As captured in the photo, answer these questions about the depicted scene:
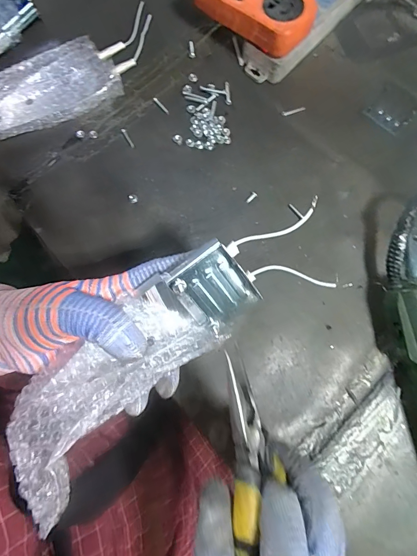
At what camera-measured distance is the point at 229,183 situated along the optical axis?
34.6 centimetres

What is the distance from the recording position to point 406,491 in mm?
319

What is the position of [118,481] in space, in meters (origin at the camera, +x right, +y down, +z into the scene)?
(-0.082, 0.181, 0.345)

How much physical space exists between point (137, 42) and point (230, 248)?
1.024 feet

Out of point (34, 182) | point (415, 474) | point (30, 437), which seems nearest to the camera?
point (30, 437)

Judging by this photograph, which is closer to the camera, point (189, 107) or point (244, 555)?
point (244, 555)

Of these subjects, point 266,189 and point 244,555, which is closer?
point 244,555

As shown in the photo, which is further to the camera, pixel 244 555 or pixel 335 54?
pixel 335 54

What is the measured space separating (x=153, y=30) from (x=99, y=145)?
17.0 cm

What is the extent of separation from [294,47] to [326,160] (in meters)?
0.126

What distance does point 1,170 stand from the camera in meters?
0.359

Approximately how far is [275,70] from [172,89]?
0.118 m

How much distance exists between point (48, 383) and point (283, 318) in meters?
0.203

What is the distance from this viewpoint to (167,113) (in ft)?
1.184

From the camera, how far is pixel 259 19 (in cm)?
30.2

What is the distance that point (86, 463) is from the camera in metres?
0.345

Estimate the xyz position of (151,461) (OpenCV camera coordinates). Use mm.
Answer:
(-57, 177, 372)

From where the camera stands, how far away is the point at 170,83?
36.5 cm

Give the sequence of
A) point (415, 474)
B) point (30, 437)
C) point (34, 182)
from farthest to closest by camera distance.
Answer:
point (34, 182) > point (415, 474) > point (30, 437)

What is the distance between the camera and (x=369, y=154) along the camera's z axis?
353 mm

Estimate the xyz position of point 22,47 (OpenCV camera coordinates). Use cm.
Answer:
(-22.6, -28.2, 37.7)

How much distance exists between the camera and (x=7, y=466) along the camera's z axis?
0.806 feet

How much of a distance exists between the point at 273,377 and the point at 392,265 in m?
0.149
